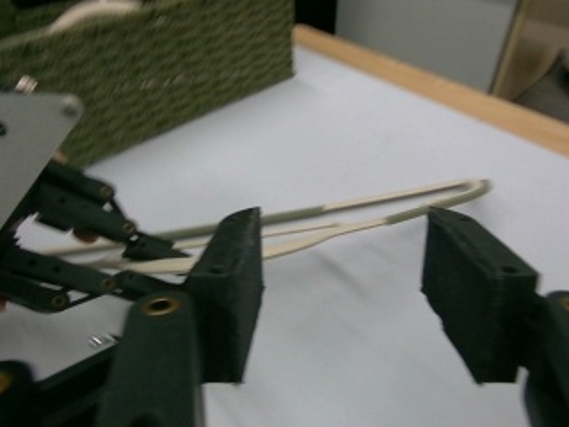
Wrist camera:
Need the camera-distance difference: the spot at pixel (x=233, y=64) minus the spot at pixel (x=146, y=271). Measure in cm. Answer in a sentence.
Answer:
The spot at pixel (x=233, y=64) is 20.4 cm farther back.
Find how much deeper the spot at pixel (x=310, y=57) is than the spot at pixel (x=264, y=410) in this image. Measure in cm. Tell me briefly.
Answer:
Around 31.3 cm, I think.
How far is the spot at pixel (x=496, y=346) from where the picture was taken? Measure in cm. Answer in a sentence.
Answer:
That's 7.0 cm.
depth of the spot at pixel (x=568, y=255)
Measure in cm. Answer in a sentence.
Answer:
That's 26.7 cm.
